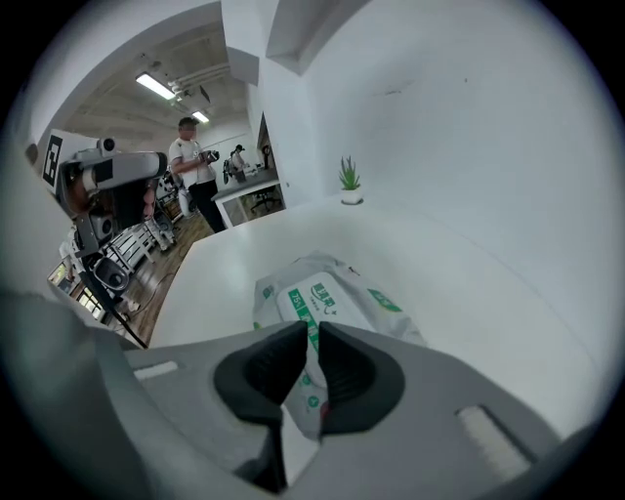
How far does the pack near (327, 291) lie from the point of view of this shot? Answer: 0.142 metres.
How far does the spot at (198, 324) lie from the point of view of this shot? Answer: 0.177 metres.
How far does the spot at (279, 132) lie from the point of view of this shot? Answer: 0.661 metres.
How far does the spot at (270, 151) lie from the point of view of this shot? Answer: 2.463 metres.
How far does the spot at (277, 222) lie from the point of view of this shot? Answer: 0.402 metres.
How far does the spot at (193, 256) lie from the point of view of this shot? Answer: 0.339 metres.
